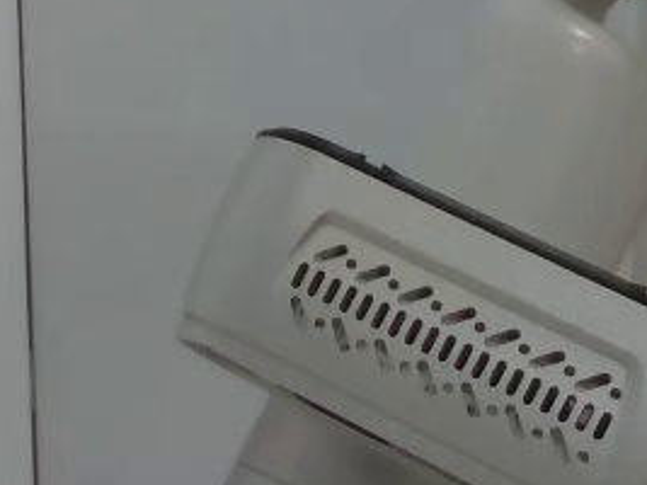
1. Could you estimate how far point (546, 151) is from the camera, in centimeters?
about 36.6cm
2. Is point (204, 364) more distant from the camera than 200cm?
no
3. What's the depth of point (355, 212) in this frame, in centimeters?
about 34.2cm
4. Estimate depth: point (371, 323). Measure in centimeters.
about 33.8cm
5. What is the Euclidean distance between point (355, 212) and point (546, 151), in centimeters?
about 5.5cm
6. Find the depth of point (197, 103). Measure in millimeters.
about 971mm
